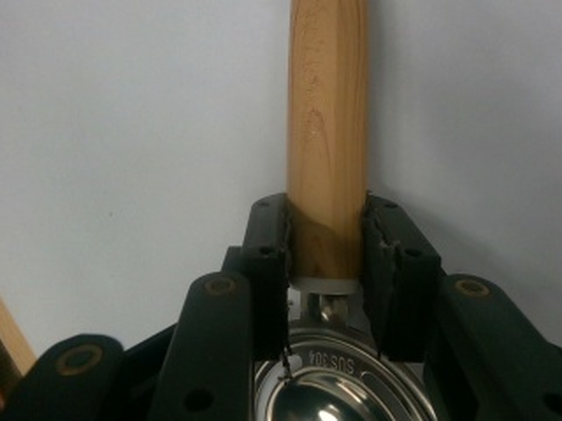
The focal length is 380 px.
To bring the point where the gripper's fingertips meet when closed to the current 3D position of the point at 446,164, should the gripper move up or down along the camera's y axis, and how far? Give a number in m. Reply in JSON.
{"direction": "up", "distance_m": 0.020}

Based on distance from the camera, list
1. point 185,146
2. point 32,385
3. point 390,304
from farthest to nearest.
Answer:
point 185,146 > point 390,304 > point 32,385

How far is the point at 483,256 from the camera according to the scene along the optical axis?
0.11 meters

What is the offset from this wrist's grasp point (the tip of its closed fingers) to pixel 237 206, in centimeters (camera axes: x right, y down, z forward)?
(-2.4, -0.8, 1.3)

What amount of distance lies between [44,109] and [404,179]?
13.5 cm

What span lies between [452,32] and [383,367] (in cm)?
9.4

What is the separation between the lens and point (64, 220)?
143mm

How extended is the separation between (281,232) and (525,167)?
0.07 m

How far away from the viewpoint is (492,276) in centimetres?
10.6

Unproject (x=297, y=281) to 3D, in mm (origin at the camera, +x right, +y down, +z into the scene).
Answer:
(4, 17, 94)

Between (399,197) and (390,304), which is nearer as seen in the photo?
(390,304)

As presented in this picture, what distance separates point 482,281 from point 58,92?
154 mm

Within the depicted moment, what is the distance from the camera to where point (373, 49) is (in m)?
0.12

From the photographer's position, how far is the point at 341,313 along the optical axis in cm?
9.2

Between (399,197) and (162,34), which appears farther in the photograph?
(162,34)

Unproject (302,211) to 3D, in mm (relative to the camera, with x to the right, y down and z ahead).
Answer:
(5, 0, 93)

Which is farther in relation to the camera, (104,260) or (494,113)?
(104,260)

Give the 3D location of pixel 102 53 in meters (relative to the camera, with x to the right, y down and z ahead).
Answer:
(-0.065, -0.057, 0.139)

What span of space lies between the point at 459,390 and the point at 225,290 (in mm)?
44

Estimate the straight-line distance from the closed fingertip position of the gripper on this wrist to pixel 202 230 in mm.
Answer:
40

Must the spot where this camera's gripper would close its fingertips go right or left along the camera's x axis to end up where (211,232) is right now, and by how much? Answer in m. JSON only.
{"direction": "left", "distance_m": 0.033}

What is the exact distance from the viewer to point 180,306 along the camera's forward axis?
0.13 m

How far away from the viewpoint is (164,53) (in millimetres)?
133

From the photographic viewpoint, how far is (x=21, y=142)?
14.9 centimetres

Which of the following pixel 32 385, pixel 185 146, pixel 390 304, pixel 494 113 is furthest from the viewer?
pixel 185 146

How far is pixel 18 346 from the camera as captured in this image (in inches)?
5.93
